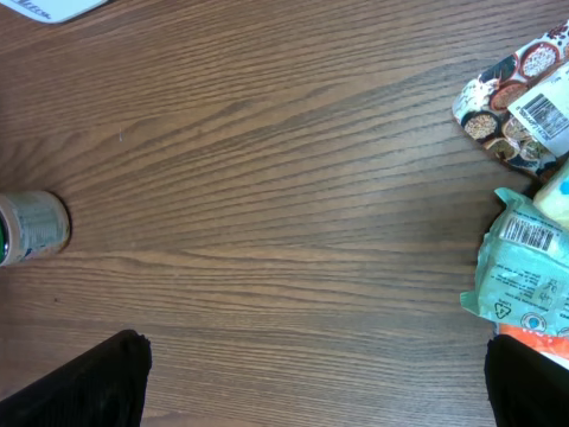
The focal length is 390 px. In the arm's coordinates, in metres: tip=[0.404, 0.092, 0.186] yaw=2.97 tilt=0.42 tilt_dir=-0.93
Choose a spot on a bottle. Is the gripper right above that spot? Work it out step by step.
Bottle: pixel (11, 225)
Going straight down, the gripper lands at: (408, 224)
Error right in the image ≈ -0.336 m
Error up in the image ≈ -0.013 m
Image right, in the arm's axes = (cos(yaw), sin(yaw)) = (cos(2.97), sin(2.97)) = (-0.985, 0.171)
Image up, in the arm's axes = (-sin(yaw), cos(yaw)) = (-0.171, -0.985)
Move = error right · image right + error up · image up = -0.336 · (-0.985, 0.171) + (-0.013) · (-0.171, -0.985) = (0.333, -0.045) m
New position = tip + move = (0.404, 0.092) + (0.333, -0.045) = (0.737, 0.047) m
Length of the move = √(0.333² + (-0.045)²) = 0.336 m
Lined up (within 0.02 m)? 0.336 ≥ 0.02, so no
